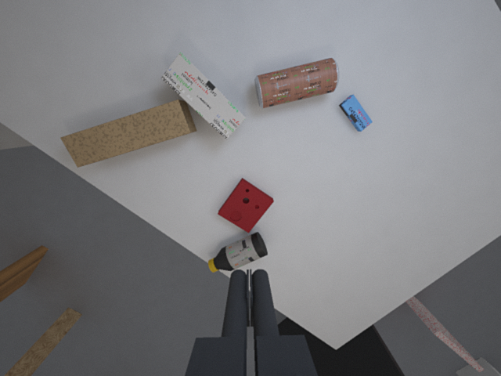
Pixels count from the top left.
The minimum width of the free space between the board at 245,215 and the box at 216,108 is 3.5 inches.
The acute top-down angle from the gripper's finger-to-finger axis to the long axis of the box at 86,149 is 16°.
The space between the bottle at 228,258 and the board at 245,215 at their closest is 0.2 inches.
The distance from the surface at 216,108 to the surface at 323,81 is 7.1 inches.
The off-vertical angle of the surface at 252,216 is 90°.
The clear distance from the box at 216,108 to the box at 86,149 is 0.3 inches.
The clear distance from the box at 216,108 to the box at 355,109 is 7.0 inches.
